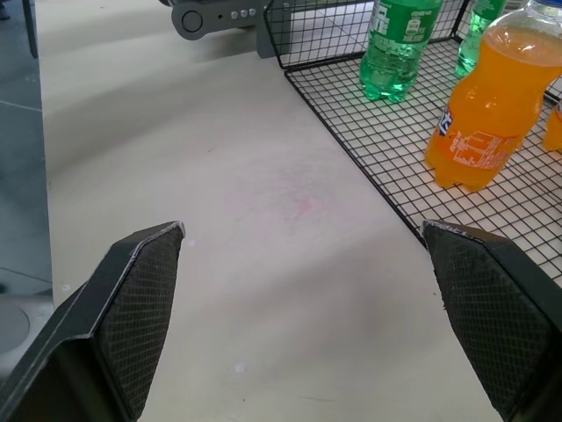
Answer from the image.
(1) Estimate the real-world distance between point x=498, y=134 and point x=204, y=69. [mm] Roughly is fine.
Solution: 314
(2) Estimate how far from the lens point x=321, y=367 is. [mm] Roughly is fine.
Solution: 203
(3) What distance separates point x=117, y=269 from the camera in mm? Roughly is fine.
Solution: 66
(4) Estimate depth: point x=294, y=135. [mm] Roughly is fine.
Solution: 338
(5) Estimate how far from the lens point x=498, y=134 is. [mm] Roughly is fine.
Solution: 241
